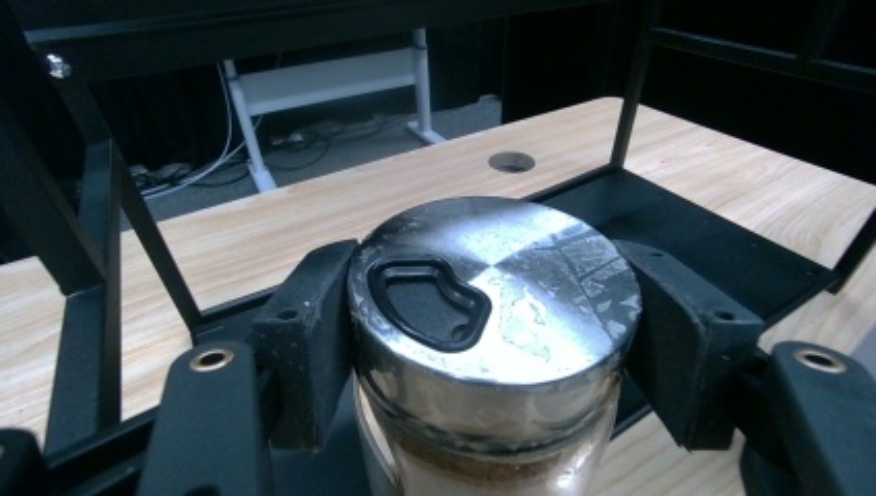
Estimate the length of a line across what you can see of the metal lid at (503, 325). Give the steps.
True span: about 4.3 cm
Edge pixels: (358, 325), (633, 325)
Span in pixels = 633 - 358 = 275 px
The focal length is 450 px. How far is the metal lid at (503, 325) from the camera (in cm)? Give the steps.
Distance from the camera = focal length * true span / span in pixels = 450 * 4.3 / 275 = 7.0 cm
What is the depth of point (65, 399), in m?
0.099
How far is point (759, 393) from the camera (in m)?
0.062
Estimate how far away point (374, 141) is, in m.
2.072
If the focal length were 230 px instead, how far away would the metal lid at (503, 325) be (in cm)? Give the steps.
Distance from the camera = focal length * true span / span in pixels = 230 * 4.3 / 275 = 3.6 cm
